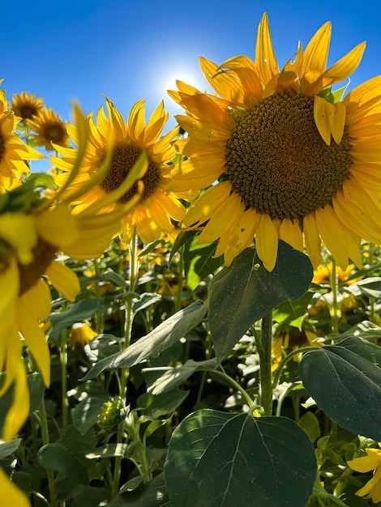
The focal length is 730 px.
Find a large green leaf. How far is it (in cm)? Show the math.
Location: (154, 339)
Opposite edges: (86, 378), (206, 308)
Apparent span = √((206 - 86)² + (378 - 308)²) = 139 px
Real span ≈ 13.5 cm
Distance from the camera = focal length × real span / apparent span = 730 × 13.5 / 139 = 70.9 cm
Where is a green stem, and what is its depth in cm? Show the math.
Location: (126, 344)
Opposite edges: (113, 497), (135, 227)
Apparent span = √((135 - 113)² + (497 - 227)²) = 271 px
Real span ≈ 38.2 cm
Distance from the camera = focal length × real span / apparent span = 730 × 38.2 / 271 = 102.9 cm
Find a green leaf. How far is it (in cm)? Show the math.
Location: (238, 461)
Opposite edges: (167, 459), (314, 464)
Apparent span = √((314 - 167)² + (464 - 459)²) = 147 px
Real span ≈ 12.7 cm
Distance from the camera = focal length × real span / apparent span = 730 × 12.7 / 147 = 63.1 cm
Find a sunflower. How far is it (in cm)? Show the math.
Location: (122, 164)
Opposite edges: (97, 113), (167, 232)
Apparent span = √((167 - 97)² + (232 - 113)²) = 138 px
Real span ≈ 19.2 cm
Distance from the camera = focal length × real span / apparent span = 730 × 19.2 / 138 = 101.6 cm
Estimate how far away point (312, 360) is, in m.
0.680
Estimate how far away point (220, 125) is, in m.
0.741
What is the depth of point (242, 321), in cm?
62.0
